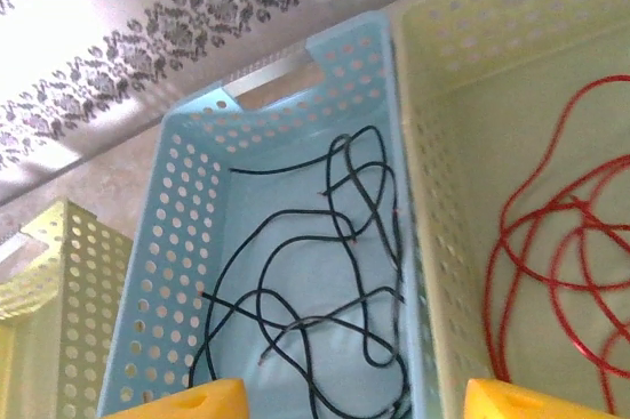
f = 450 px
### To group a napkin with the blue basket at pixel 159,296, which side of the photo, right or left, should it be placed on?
left

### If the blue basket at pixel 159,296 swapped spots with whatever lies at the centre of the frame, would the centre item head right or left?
left

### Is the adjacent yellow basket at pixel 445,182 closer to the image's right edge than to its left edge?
yes

